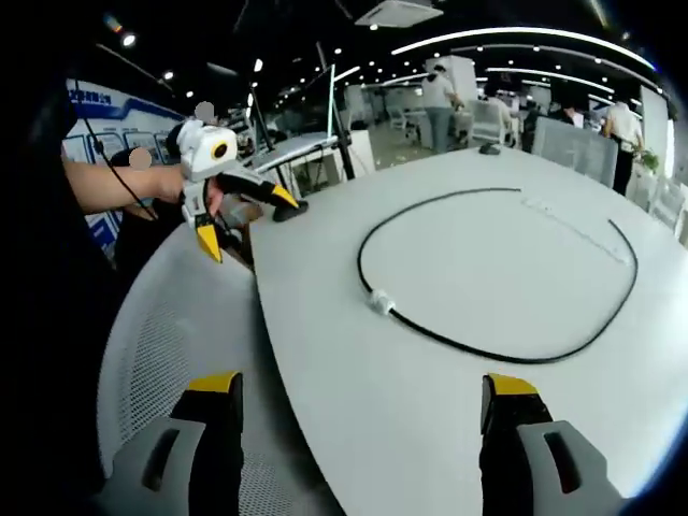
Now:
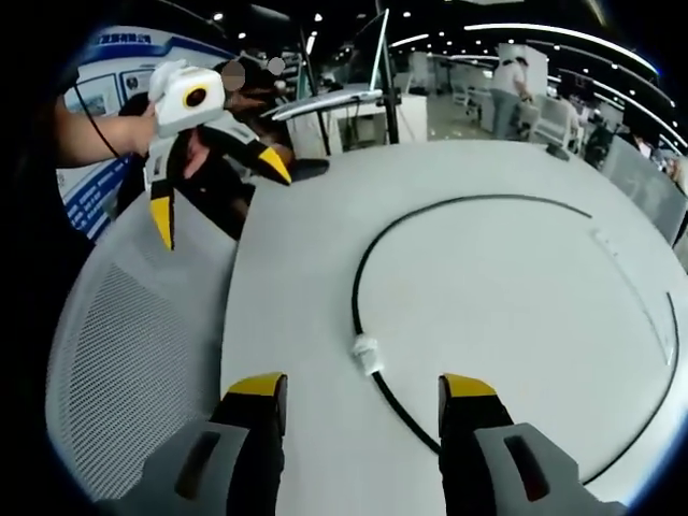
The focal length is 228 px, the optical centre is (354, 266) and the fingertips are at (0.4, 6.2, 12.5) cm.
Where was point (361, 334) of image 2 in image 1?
[373, 291]
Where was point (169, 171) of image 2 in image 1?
[205, 207]
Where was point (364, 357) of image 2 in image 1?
[379, 302]
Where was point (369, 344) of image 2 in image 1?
[380, 294]
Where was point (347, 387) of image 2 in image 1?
[373, 326]
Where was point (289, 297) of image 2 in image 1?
[311, 291]
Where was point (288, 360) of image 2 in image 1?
[321, 328]
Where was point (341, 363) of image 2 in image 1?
[363, 314]
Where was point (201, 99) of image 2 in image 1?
[224, 152]
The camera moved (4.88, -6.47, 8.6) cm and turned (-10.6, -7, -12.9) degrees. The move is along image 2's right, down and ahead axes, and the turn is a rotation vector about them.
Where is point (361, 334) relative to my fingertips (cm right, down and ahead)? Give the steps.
In image 1: (373, 291)
Lens distortion: small
Without the rotation = (373, 291) rotated by (10.6, 7, 12.9) degrees = (400, 256)
Shift in y = 256 - 334 = -78 px
Pixels from centre = 256 - 266 = -10 px
Depth = (focal length × move down - pixels from centre × move ahead) / shift = (228 × (-6.47) - (-10) × 8.6) / (-78) = (-1475.16 - (-86)) / (-78) = -1389.16 / (-78) = 17.8 cm
Right of the camera ≈ 0.6 cm
Down from the camera ≈ 5.5 cm
From the fingertips = (right, down, depth) - fingertips = (0.6, 5.5, 17.8) - (0.4, 6.2, 12.5) = (0.2, -0.7, 5.3) cm
Between the fingers? no
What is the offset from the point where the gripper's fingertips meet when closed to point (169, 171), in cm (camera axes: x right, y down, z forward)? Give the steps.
In image 1: (205, 207)
Lens distortion: too large to triangulate
Depth ≈ 15.7 cm
Right of the camera ≈ -18.6 cm
Down from the camera ≈ -9.6 cm
From the fingertips = (right, down, depth) - fingertips = (-18.6, -9.6, 15.7) - (0.4, 6.2, 12.5) = (-19.0, -15.8, 3.2) cm
Between the fingers? no
